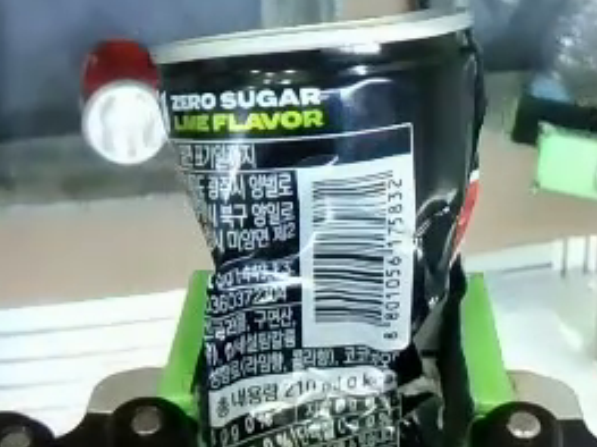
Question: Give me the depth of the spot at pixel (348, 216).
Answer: 0.118 m

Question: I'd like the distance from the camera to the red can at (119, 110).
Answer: 0.467 m

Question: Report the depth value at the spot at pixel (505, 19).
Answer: 0.635 m

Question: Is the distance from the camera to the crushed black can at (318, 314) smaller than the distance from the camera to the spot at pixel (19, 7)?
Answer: yes

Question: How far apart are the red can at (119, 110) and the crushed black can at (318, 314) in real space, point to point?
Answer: 0.367 m

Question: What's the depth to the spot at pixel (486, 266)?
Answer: 0.871 m

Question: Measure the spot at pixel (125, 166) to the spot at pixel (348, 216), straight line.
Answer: 0.506 m

